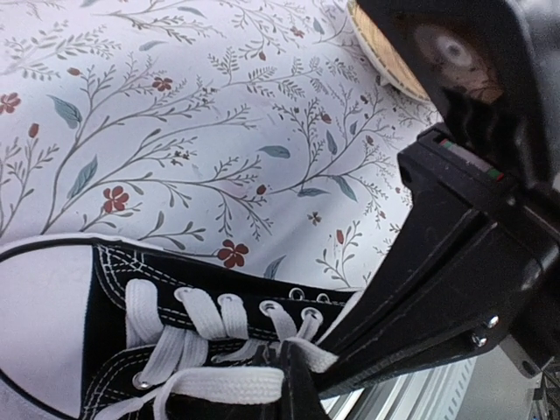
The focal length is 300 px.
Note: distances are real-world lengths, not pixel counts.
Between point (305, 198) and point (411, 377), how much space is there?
182 mm

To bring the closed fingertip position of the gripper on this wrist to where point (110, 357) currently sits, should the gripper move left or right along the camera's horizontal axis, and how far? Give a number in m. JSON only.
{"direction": "left", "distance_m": 0.060}

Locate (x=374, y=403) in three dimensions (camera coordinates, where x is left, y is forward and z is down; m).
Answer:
(-0.074, 0.187, 0.152)

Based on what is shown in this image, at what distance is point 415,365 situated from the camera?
0.090 meters

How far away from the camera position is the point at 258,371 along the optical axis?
6.9cm

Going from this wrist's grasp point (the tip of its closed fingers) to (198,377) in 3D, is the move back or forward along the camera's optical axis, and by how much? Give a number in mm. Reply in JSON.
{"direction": "back", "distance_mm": 25}

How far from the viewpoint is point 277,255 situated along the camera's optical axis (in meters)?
0.186

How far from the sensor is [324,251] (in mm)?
206

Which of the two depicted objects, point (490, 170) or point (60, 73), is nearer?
point (490, 170)

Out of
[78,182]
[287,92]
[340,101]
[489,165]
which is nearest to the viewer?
[489,165]

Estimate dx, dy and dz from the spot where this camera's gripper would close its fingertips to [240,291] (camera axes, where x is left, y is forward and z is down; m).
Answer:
(0.016, 0.031, -0.015)

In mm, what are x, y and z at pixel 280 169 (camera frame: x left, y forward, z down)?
(-2, 210, -26)

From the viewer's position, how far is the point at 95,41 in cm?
16.2

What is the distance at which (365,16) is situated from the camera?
1.146 feet

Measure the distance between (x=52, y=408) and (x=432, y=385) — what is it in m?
0.292

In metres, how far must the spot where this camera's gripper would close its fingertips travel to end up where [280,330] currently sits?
0.013

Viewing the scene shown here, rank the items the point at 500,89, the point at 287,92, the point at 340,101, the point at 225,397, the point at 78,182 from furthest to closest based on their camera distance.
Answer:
the point at 340,101
the point at 287,92
the point at 78,182
the point at 225,397
the point at 500,89

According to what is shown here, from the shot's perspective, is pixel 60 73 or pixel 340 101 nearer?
pixel 60 73

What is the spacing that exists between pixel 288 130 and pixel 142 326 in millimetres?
178

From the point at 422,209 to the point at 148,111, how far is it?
163 mm

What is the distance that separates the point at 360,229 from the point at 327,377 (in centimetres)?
16.1

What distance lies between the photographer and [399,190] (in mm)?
283

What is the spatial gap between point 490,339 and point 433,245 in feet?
0.159

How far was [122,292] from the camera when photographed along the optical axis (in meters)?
0.094

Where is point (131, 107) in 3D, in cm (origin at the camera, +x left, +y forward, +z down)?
(9.1, 16.5, -6.2)

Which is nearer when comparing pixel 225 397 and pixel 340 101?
pixel 225 397

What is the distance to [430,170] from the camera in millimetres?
93
